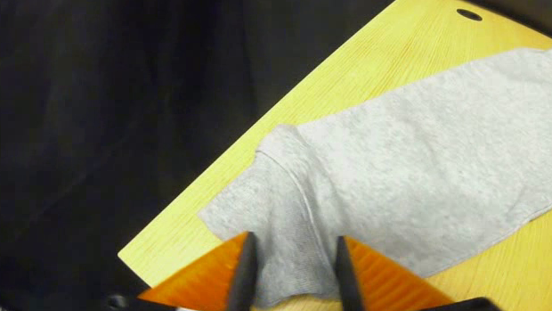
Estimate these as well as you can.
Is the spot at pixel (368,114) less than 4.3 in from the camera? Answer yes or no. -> no
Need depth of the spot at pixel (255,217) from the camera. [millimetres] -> 162 mm
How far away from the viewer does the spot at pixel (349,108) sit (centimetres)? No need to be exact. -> 23 cm
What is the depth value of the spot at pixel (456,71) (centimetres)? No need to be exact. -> 25 cm
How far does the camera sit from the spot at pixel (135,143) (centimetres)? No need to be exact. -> 48 cm
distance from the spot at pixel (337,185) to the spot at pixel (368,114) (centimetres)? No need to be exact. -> 8 cm
